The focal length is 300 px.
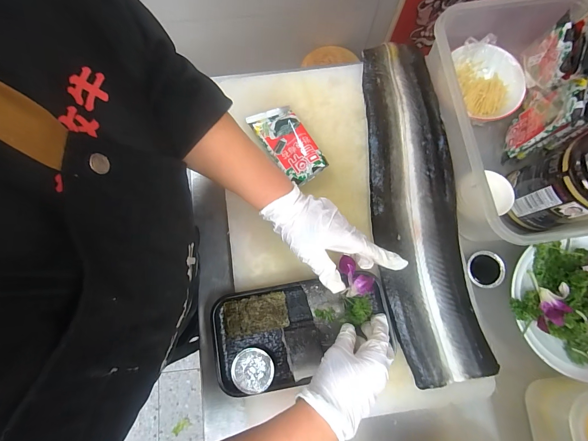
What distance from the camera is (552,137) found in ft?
1.350

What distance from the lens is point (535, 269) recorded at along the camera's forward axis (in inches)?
16.56

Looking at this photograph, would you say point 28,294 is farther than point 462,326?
No

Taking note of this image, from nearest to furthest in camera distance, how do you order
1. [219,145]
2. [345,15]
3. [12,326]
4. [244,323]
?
[12,326]
[219,145]
[244,323]
[345,15]

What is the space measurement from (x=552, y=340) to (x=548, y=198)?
18.9 centimetres

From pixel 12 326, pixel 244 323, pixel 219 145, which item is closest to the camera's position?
pixel 12 326

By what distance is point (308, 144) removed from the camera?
18.14 inches

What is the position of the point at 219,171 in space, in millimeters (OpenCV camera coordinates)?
(-81, -53, 329)

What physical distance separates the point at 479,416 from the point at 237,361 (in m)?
0.342

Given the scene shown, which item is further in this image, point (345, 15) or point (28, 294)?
point (345, 15)

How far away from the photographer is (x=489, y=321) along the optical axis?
18.01 inches

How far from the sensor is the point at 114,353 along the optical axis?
0.189 metres

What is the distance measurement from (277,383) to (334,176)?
1.016ft

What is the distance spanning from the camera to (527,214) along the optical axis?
1.412 feet

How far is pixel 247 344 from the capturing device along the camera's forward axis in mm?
410

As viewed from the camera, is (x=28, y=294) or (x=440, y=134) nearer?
(x=28, y=294)

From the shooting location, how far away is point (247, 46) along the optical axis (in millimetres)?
1160

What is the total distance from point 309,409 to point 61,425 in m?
0.201

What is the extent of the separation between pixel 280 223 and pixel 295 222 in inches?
0.70

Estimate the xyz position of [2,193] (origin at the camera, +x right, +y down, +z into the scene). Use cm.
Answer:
(-14.2, -1.3, 14.7)

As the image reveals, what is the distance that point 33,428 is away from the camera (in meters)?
0.156

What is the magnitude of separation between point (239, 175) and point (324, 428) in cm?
26.3

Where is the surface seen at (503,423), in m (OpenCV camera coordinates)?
(0.302, 0.292, 0.435)
